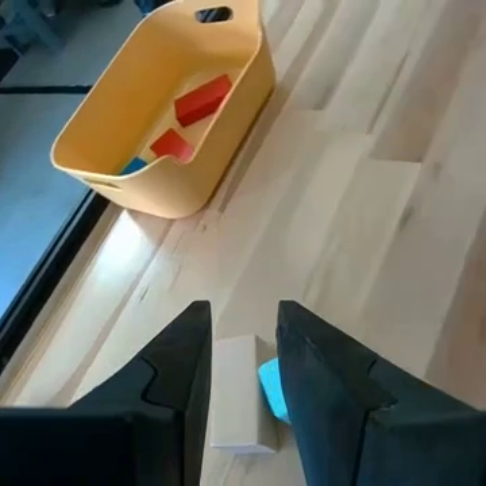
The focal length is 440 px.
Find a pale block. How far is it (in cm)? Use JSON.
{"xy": [238, 397], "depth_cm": 24.0}
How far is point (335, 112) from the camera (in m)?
0.354
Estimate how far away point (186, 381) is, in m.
0.067
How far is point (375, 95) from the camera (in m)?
0.342
